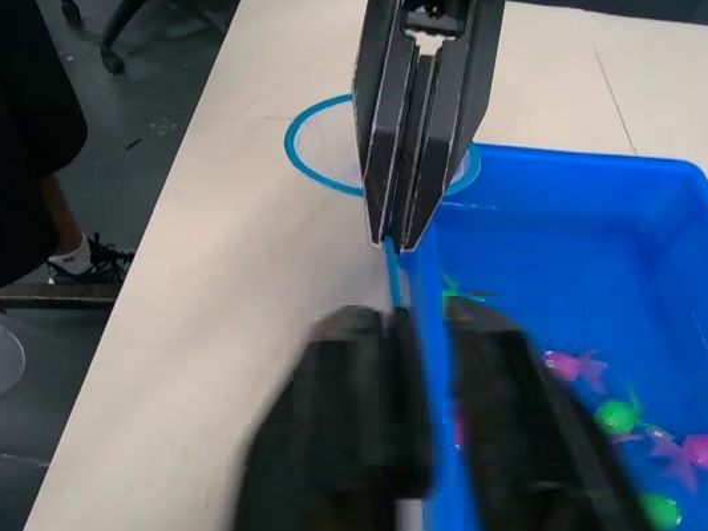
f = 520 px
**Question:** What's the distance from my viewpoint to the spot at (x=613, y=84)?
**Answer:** It's roughly 520 millimeters from the lens.

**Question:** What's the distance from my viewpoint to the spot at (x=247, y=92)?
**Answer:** It's roughly 458 millimeters from the lens.

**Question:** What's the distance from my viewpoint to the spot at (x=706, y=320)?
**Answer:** It's roughly 301 millimeters from the lens.

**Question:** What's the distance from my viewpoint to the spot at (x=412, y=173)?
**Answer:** It's roughly 129 millimeters from the lens.

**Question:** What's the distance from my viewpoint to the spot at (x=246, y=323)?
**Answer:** It's roughly 321 millimeters from the lens.

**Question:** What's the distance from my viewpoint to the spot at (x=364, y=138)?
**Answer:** It's roughly 129 millimeters from the lens.

